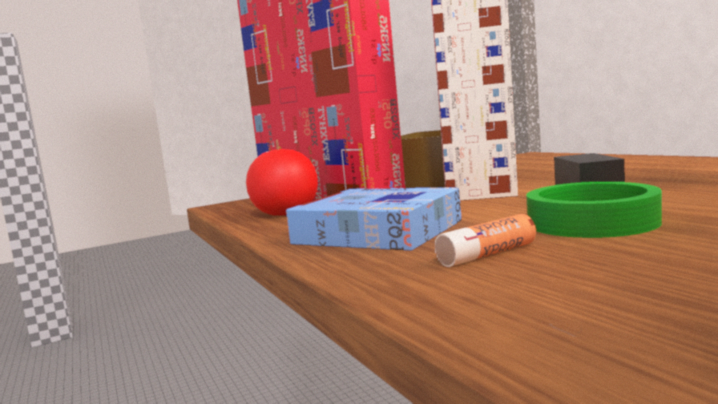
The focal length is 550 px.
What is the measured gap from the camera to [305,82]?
2.020ft

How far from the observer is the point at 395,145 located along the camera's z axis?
59.8 cm

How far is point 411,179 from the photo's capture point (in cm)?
66.3

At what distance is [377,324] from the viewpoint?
26.4cm

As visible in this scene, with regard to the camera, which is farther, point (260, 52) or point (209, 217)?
point (260, 52)

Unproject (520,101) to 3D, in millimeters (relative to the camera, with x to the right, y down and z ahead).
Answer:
(679, -423, 2302)

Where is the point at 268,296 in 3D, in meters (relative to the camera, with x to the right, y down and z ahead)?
(-0.460, 0.480, 2.769)

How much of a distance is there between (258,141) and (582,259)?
0.475m

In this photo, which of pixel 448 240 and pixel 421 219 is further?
pixel 421 219

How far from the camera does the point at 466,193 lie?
562 mm

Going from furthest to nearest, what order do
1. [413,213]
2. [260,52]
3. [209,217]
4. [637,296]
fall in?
1. [260,52]
2. [209,217]
3. [413,213]
4. [637,296]

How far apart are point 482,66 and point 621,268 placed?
0.951 feet

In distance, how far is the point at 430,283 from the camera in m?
0.314

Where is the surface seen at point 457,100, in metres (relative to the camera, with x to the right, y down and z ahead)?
(0.098, -0.101, 0.548)

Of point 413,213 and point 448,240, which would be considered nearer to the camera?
point 448,240

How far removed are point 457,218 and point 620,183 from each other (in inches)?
5.11

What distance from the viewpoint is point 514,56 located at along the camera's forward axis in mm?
2288

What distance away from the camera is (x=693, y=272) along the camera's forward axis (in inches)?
11.34

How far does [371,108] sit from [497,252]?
263 mm

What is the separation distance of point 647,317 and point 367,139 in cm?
36.8

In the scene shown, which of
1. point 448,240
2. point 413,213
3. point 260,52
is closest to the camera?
point 448,240

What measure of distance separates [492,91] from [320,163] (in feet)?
0.674

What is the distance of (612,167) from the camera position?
0.471m
